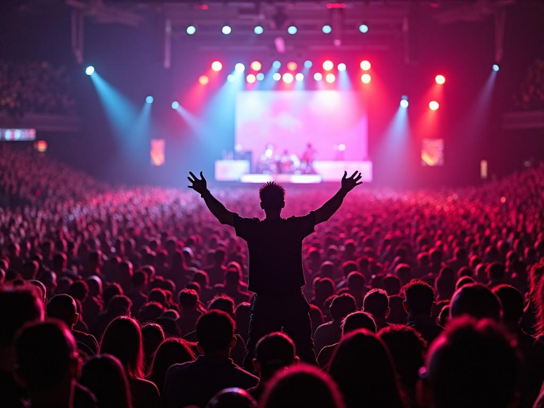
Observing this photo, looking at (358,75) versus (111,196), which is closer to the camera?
(111,196)

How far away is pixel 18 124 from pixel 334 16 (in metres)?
16.9

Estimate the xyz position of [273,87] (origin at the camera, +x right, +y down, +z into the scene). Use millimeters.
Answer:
(102, -6389, 35125)

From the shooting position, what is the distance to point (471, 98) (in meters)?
35.2

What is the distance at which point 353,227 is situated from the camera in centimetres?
1486

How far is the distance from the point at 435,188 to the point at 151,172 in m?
16.0

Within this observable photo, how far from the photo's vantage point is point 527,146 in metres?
33.6

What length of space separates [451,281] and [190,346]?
3735mm

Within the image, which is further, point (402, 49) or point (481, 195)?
point (402, 49)

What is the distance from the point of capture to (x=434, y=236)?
13.5 metres

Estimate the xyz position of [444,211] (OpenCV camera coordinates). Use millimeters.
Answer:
(4982, 207, 18469)

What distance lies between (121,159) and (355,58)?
14.6 meters

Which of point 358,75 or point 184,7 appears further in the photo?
point 358,75

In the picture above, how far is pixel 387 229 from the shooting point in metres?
15.7

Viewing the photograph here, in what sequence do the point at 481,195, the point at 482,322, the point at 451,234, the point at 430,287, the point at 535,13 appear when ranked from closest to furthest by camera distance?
the point at 482,322
the point at 430,287
the point at 451,234
the point at 481,195
the point at 535,13

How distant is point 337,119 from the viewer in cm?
3491

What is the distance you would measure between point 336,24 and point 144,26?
51.4 feet

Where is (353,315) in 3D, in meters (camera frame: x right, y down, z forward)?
(0.56, 0.76, 4.41)

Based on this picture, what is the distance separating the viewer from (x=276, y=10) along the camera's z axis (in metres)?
23.0

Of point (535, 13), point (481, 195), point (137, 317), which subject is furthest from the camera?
point (535, 13)

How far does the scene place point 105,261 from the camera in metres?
11.2

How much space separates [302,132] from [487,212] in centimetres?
1904

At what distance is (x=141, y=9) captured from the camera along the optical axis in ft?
105
